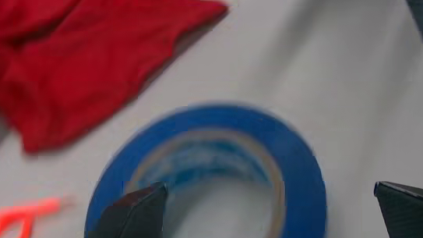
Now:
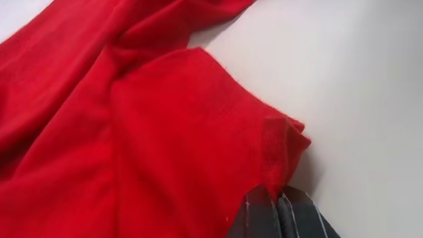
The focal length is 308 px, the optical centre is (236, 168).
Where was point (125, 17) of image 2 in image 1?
out of view
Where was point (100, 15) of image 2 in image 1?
out of view
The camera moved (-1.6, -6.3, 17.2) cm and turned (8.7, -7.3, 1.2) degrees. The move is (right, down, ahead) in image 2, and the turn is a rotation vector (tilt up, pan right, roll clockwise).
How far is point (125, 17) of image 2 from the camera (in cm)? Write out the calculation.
Match in image 1: out of view, so can't triangulate
Depth by eye ≈ 19.5 cm
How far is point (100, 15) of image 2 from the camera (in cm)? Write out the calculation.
Match in image 1: out of view, so can't triangulate
Depth by eye ≈ 22.9 cm
